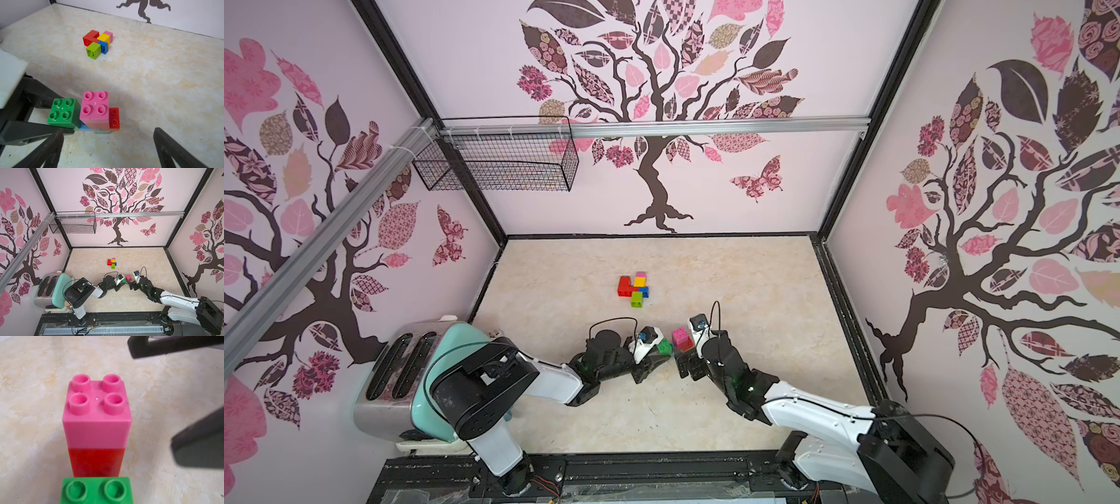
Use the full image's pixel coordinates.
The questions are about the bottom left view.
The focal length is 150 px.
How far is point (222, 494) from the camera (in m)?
0.166
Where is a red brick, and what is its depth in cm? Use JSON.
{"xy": [94, 461], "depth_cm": 8.7}
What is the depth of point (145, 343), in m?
0.116
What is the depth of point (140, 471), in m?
0.183
